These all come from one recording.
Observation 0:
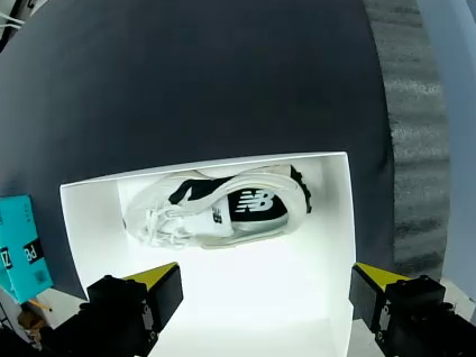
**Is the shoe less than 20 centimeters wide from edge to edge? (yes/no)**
Yes

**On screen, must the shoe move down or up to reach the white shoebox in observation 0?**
Down

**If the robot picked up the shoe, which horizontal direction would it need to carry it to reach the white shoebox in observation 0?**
Right

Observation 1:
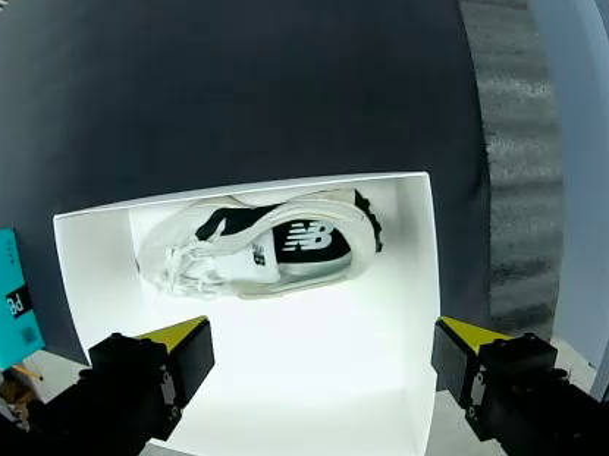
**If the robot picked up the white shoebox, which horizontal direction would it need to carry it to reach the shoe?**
Left

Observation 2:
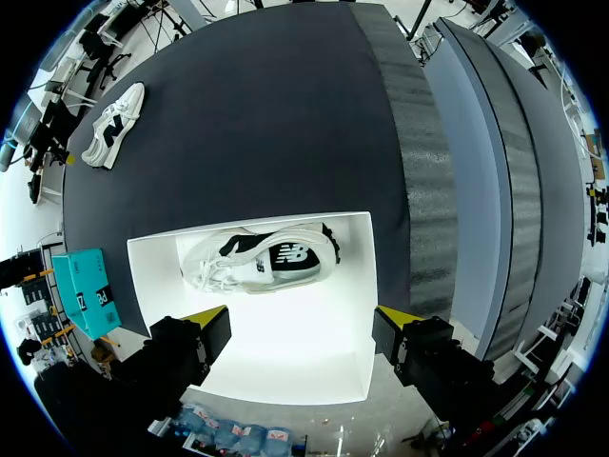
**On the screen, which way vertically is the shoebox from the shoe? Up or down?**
Down

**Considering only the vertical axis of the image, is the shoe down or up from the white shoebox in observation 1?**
Up

